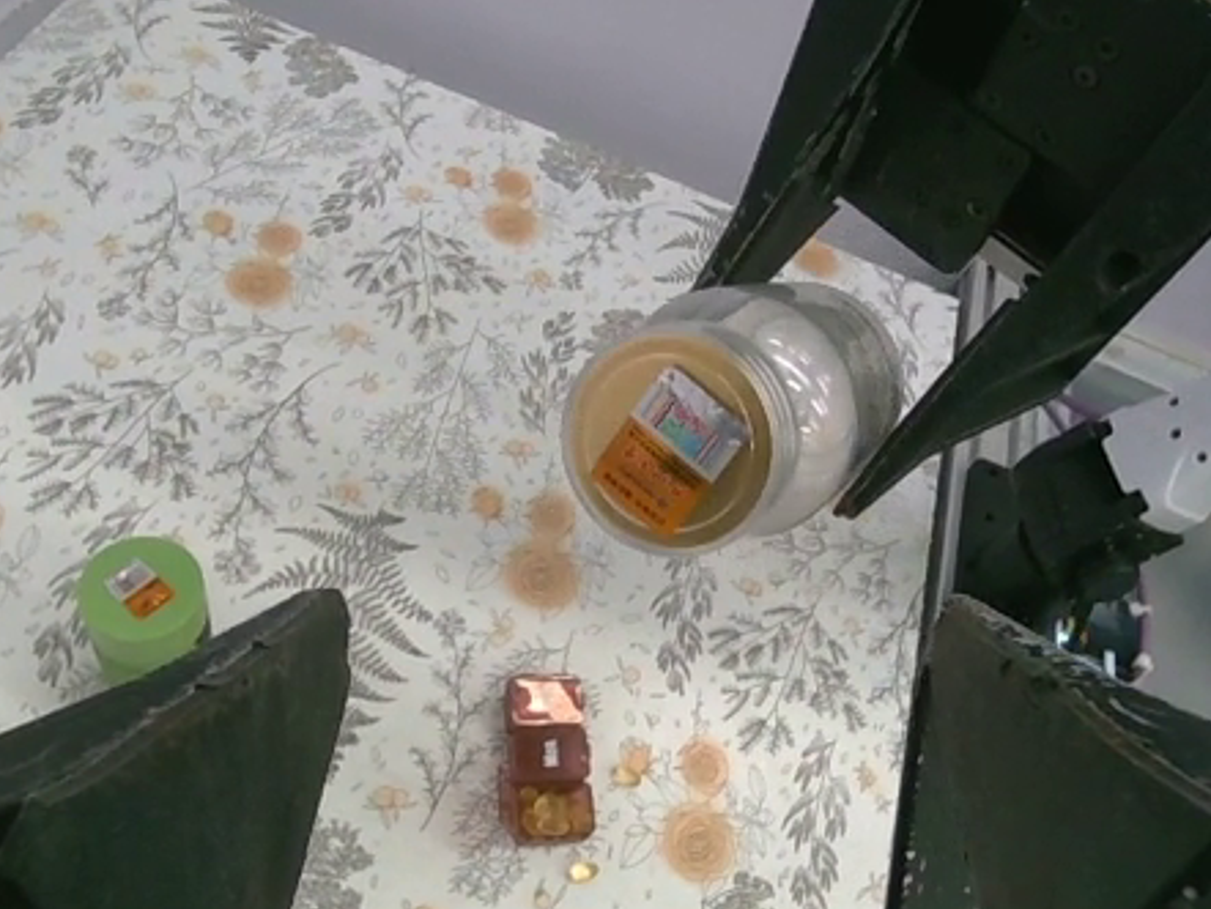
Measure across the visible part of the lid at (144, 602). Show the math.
True span ≈ 5.0 cm
Edges: (78, 602), (206, 602)
Span in the image = 206 − 78 = 128 px
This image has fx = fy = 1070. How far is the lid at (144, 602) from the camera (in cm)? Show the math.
Distance from the camera = focal length × true span / span in the image = 1070 × 5.0 / 128 = 41.8 cm
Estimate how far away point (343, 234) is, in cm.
71.9
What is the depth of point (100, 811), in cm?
8.2
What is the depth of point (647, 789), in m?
0.57
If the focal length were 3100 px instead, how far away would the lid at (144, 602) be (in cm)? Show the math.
Distance from the camera = focal length × true span / span in the image = 3100 × 5.0 / 128 = 121.1 cm
